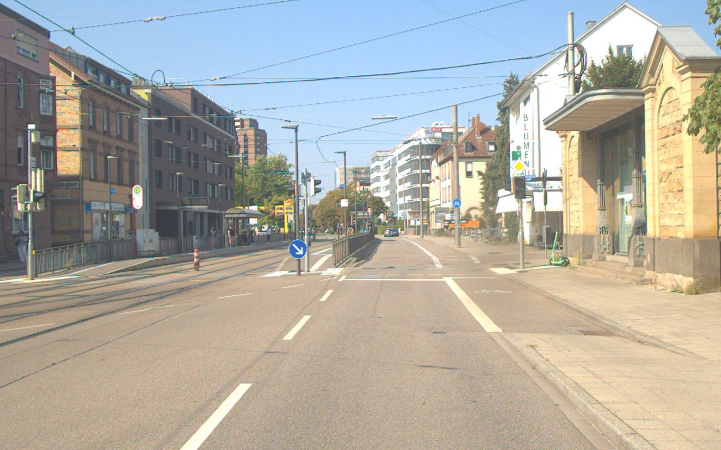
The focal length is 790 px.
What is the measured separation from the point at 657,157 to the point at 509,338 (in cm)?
867

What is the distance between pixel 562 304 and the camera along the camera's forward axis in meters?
16.0

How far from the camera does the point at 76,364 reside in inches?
372

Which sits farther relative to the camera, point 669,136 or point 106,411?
point 669,136

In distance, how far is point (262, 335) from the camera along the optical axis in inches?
464

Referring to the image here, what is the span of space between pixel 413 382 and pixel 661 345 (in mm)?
3961

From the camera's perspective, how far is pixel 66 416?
688cm

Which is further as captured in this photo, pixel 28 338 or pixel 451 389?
pixel 28 338

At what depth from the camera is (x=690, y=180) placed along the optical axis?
15.6 m

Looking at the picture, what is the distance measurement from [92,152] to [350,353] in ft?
186

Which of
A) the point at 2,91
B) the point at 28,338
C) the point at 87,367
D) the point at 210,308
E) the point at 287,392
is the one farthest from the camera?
the point at 2,91

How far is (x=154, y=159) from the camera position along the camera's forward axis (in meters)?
77.4

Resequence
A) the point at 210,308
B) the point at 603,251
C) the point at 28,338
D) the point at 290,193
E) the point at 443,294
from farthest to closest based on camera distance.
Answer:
the point at 290,193, the point at 603,251, the point at 443,294, the point at 210,308, the point at 28,338

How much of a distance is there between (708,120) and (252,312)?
28.5 feet

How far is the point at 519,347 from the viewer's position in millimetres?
10114

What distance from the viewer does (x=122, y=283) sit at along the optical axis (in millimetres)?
27022

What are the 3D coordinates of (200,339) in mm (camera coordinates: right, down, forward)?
(-2312, 1580, 11599)

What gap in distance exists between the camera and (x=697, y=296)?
50.3ft

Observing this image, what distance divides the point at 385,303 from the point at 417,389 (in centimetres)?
896

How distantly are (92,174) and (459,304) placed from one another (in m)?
51.6

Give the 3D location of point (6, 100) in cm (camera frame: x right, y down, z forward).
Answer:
(-2104, -710, 4831)

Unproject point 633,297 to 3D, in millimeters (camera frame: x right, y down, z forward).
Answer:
(5618, 1430, 16026)

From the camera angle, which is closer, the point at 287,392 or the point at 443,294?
the point at 287,392
